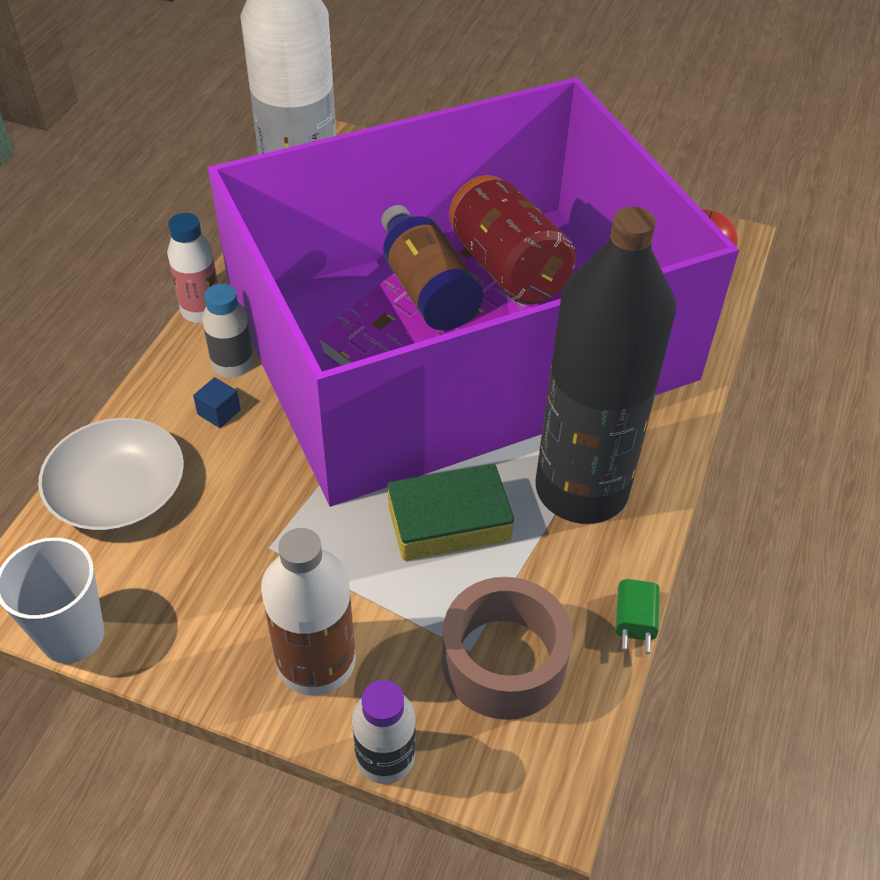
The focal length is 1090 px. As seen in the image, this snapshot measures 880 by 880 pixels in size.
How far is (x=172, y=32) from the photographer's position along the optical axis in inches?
129.14

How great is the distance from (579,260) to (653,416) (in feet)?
0.760

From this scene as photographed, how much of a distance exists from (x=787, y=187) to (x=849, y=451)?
890 millimetres

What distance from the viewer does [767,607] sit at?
6.679 feet

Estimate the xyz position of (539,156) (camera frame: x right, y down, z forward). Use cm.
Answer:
(11.0, -31.1, 119.7)

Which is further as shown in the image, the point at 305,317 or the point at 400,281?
the point at 305,317

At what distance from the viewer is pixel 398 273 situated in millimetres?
1073

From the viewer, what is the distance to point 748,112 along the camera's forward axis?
10.063 ft

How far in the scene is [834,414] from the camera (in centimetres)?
234.6

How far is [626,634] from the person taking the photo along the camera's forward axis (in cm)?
90.1

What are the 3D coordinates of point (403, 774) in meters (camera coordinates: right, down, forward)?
(-0.028, 0.254, 0.830)

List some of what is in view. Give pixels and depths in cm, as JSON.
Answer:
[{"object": "bowl", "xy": [111, 473], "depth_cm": 101.0}, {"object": "bottle", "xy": [190, 265], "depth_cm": 108.5}]

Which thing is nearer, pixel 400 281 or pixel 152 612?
pixel 152 612

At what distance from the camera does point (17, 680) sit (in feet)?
6.274

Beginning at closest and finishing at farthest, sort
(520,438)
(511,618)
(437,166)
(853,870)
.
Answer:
(511,618) → (520,438) → (437,166) → (853,870)

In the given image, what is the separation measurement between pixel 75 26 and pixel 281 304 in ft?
9.178

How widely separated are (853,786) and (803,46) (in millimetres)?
2338

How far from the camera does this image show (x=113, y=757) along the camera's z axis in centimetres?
182.6
